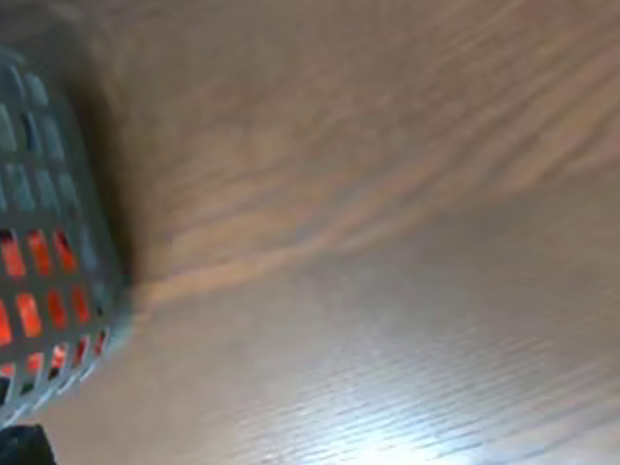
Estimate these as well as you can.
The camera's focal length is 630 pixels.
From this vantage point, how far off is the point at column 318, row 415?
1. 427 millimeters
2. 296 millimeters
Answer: 1
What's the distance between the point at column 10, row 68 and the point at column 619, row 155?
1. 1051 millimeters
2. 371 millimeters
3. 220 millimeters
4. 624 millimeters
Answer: 2
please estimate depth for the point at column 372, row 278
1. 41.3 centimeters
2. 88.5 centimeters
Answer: 1
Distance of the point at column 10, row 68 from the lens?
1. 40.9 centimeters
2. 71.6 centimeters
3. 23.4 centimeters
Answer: 1
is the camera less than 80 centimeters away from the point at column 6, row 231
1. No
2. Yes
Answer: 2
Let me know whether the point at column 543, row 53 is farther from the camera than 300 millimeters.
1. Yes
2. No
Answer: 1
